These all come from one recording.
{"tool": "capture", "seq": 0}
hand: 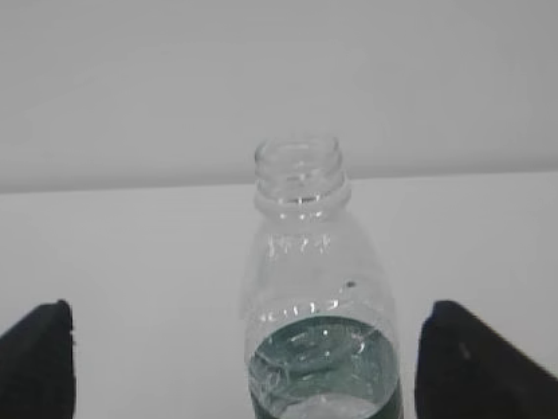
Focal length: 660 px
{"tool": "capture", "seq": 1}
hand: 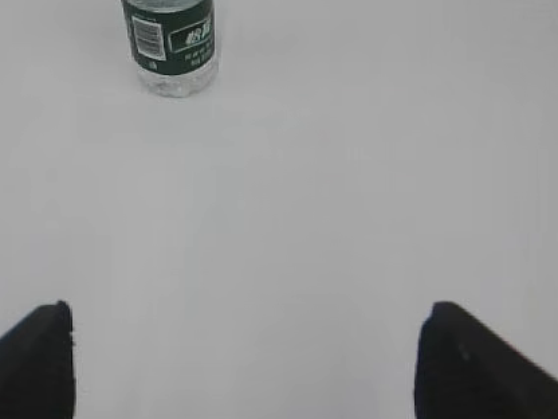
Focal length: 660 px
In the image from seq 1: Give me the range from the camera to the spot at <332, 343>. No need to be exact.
approx. 36 centimeters
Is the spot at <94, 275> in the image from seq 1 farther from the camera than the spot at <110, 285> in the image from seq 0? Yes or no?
no
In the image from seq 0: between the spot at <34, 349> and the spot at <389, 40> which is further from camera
the spot at <389, 40>
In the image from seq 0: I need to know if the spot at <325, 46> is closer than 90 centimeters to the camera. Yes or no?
yes
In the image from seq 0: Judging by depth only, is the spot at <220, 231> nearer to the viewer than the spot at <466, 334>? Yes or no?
no
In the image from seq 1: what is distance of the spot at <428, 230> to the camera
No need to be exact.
approx. 41 centimeters
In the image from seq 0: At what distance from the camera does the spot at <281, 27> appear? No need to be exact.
approx. 52 centimeters
